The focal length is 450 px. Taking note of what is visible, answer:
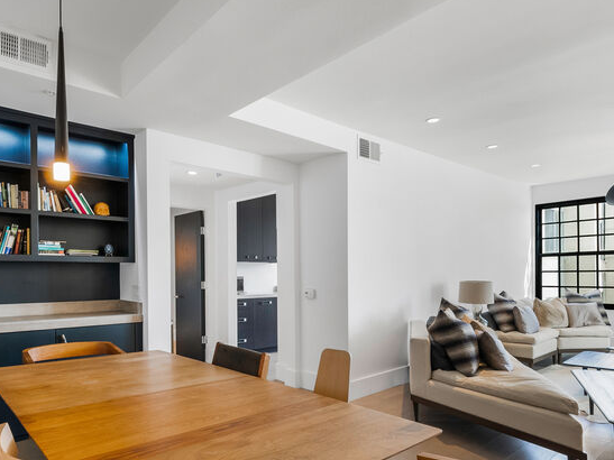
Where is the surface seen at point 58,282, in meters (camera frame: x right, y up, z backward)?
(-2.07, -0.44, -3.47)

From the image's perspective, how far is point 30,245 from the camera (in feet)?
10.3

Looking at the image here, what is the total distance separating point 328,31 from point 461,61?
1319mm

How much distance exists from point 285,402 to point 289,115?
2906 mm

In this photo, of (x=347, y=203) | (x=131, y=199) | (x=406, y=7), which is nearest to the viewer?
(x=406, y=7)

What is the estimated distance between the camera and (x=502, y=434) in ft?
10.6

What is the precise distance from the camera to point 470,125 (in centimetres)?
459

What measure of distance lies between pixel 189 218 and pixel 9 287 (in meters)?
3.11

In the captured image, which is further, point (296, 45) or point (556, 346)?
point (556, 346)

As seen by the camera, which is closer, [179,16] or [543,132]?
[179,16]

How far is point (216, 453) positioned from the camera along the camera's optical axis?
1.05 m

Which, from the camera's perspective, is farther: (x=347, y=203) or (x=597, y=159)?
(x=597, y=159)

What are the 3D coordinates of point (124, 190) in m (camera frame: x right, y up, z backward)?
(-1.63, 0.33, -3.83)

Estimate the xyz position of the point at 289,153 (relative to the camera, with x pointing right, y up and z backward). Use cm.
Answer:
(-21, 72, -450)

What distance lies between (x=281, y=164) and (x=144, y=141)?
5.01 ft

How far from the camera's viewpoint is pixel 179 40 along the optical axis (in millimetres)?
2397

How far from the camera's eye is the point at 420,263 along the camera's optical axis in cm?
531

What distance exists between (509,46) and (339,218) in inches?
77.2

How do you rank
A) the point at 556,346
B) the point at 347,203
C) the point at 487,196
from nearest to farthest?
1. the point at 347,203
2. the point at 556,346
3. the point at 487,196

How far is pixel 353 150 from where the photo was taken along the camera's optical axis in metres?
4.52

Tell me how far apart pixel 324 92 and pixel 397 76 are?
1.85ft

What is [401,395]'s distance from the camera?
14.1 feet

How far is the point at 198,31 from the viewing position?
2.26 meters
